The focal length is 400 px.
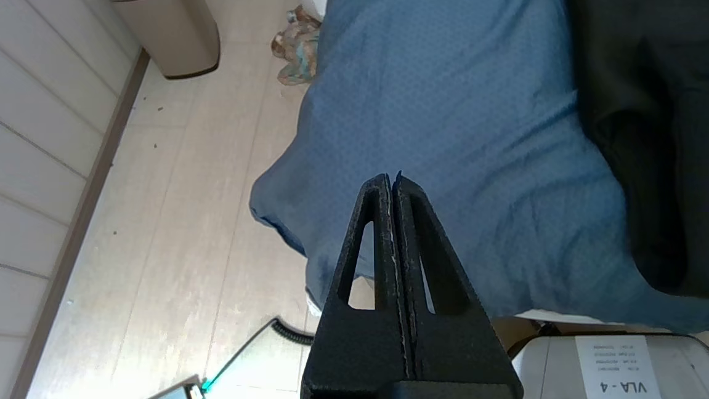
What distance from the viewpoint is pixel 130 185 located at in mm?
1188

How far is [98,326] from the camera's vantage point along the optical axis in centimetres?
102.0

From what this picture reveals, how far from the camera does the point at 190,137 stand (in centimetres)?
123.6

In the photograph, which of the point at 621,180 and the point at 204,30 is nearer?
the point at 621,180

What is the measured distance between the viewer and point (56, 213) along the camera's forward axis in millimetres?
1069

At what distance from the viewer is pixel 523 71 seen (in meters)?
0.35

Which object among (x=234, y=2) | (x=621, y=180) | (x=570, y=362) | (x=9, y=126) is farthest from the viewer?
(x=234, y=2)

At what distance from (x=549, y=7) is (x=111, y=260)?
116.4 cm

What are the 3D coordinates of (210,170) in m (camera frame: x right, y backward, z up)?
(-0.422, -1.181, 0.085)

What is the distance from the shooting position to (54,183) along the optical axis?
1055 mm

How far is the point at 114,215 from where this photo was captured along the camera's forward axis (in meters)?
1.15

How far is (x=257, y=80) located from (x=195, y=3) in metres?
0.27

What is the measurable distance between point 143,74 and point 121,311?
31.16 inches

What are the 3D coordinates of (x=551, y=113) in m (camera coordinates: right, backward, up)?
(0.167, -0.340, 0.073)

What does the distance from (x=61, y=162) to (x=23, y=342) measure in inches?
18.42

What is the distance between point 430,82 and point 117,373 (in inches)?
40.41

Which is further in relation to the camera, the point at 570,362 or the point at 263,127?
the point at 263,127

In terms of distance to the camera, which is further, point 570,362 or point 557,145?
point 570,362

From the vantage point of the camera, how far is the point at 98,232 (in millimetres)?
1132

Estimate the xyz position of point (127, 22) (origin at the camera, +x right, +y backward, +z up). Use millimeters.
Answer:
(-636, -1125, 497)

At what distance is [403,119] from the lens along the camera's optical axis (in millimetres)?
354

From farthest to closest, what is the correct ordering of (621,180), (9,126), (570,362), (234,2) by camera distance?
(234,2)
(9,126)
(570,362)
(621,180)

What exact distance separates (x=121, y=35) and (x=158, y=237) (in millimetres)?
665
